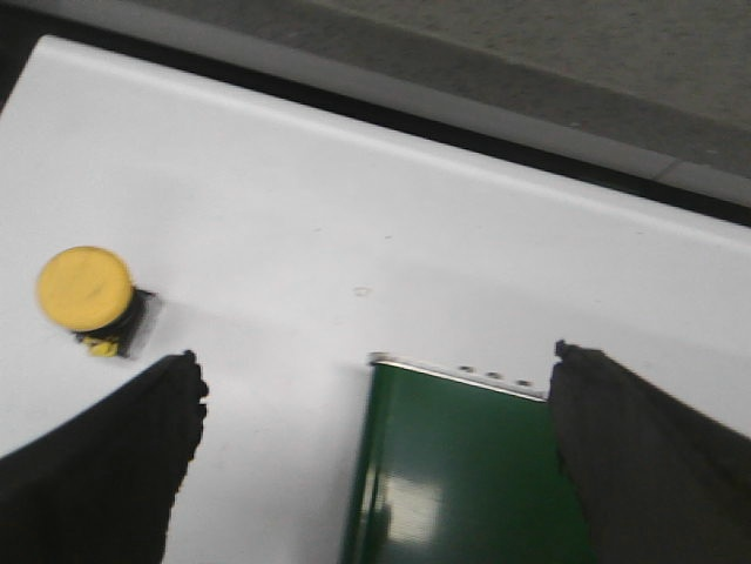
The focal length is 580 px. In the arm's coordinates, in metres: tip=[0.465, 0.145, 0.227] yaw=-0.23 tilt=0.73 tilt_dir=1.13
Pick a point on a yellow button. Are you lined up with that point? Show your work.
Yellow button: at (85, 287)
Where the gripper would land, going straight down: (291, 453)
Gap right in the picture ≈ -0.097 m
Gap up in the picture ≈ 0.063 m
Picture right, in the arm's axes = (cos(yaw), sin(yaw)) = (cos(-0.23), sin(-0.23)) = (0.974, -0.228)
Picture up, in the arm's axes = (-sin(yaw), cos(yaw)) = (0.228, 0.974)
Move = gap right · picture right + gap up · picture up = -0.097 · (0.974, -0.228) + 0.063 · (0.228, 0.974) = (-0.080, 0.083) m
Target = tip + move = (0.465, 0.145) + (-0.080, 0.083) = (0.385, 0.228) m
Distance to move = √((-0.080)² + 0.083²) = 0.115 m
Lined up (within 0.02 m)? 0.115 ≥ 0.02, so no
